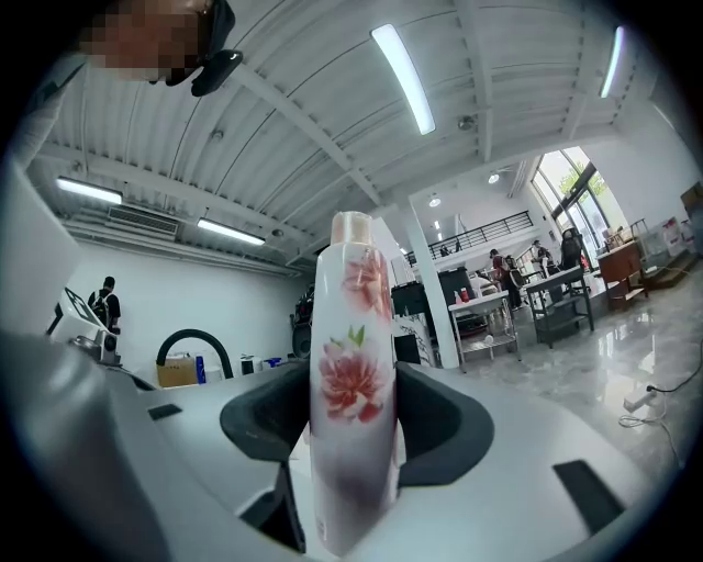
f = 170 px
Question: Tell me if pixel [452, 353] is nearer to the camera than 290 centimetres. Return a boolean.
Answer: True

Question: Looking at this photo, would you say pixel [456, 366] is nearer to the camera than pixel [426, 194]? Return a boolean.
Answer: True

Question: Pixel [209, 234] or pixel [389, 160]: which one is farther away from the camera?
Answer: Pixel [209, 234]

Question: Is pixel [352, 148] more distant from the camera than 80 centimetres? Return a boolean.
Answer: True

